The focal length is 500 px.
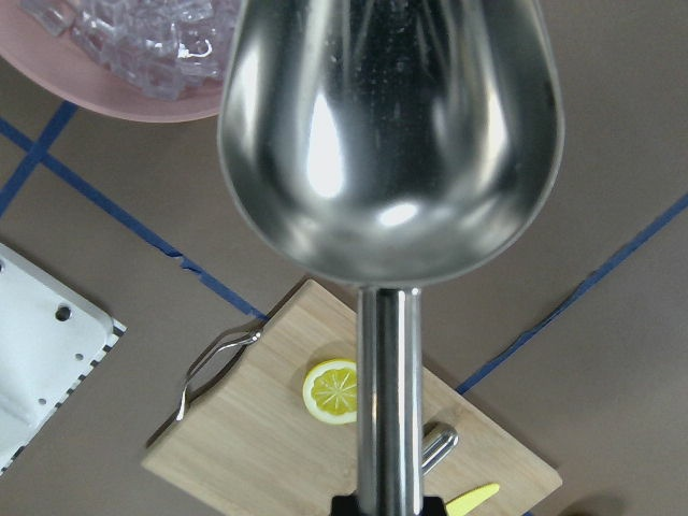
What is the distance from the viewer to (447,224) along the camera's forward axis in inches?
4.56

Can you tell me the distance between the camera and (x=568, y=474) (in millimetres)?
507

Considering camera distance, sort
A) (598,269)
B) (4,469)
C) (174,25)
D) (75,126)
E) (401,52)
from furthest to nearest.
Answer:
(4,469) > (598,269) > (75,126) > (174,25) > (401,52)

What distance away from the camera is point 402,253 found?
11.5cm

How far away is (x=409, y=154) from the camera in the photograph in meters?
0.11

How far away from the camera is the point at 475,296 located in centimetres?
42.6

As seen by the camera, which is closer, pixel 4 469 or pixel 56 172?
pixel 56 172

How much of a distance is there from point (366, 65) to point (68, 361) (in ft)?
1.32

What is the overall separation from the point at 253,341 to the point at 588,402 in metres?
0.32

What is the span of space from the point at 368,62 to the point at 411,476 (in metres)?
0.09

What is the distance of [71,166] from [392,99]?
335 millimetres

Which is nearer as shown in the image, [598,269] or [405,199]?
[405,199]

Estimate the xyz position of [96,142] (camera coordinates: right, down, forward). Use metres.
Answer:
(-0.181, -0.083, 0.362)

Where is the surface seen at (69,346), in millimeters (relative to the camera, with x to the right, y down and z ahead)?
(-227, 74, 408)

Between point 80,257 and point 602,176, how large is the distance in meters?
0.42

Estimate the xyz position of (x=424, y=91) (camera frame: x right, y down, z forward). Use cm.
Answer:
(1.8, -3.7, 11.2)

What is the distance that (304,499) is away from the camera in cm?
47.7

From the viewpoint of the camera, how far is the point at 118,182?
374 millimetres

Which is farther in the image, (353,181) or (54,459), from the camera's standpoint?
(54,459)

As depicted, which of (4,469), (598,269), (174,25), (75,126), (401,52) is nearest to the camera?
(401,52)

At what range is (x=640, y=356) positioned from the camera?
457 mm

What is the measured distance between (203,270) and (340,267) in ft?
1.01

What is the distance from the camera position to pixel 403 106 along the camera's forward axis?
112mm
